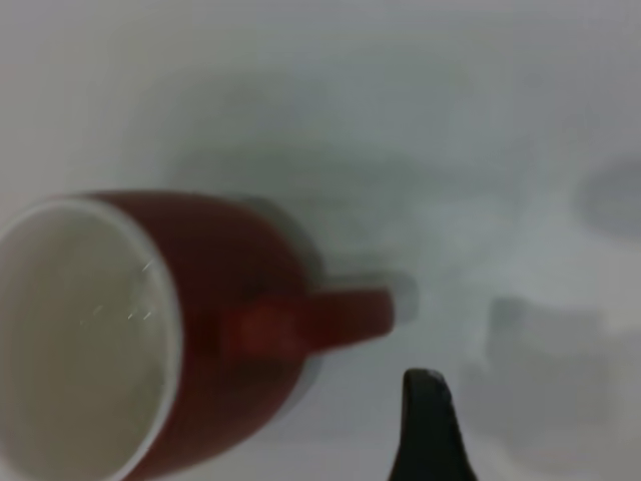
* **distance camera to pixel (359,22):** 0.210 meters
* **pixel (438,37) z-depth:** 0.201 meters
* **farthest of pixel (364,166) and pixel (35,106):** pixel (35,106)
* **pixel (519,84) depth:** 0.192 meters
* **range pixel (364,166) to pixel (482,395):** 0.084 meters
